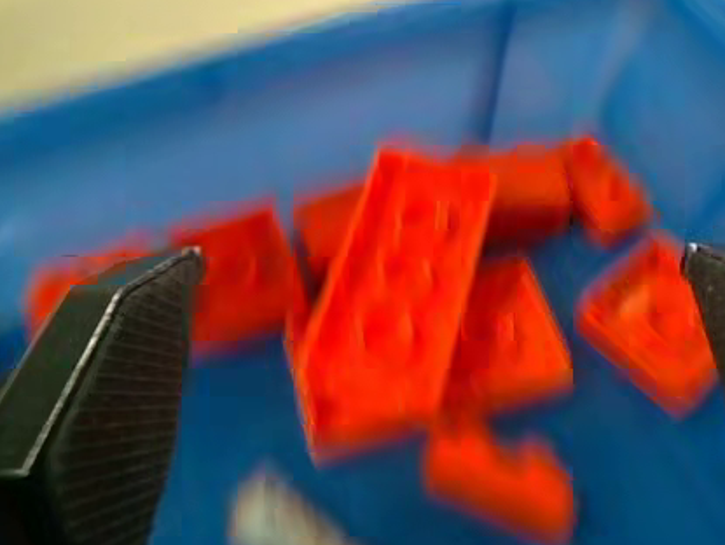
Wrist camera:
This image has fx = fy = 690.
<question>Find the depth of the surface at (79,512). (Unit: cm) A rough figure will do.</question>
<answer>6 centimetres</answer>
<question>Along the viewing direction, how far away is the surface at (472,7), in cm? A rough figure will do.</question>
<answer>16 centimetres</answer>
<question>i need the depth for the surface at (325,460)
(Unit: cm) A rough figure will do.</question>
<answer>17 centimetres</answer>
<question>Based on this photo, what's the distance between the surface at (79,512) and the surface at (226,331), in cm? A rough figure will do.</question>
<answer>11 centimetres</answer>
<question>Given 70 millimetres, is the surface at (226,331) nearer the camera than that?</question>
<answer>no</answer>
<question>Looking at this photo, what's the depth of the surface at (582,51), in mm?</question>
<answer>184 millimetres</answer>
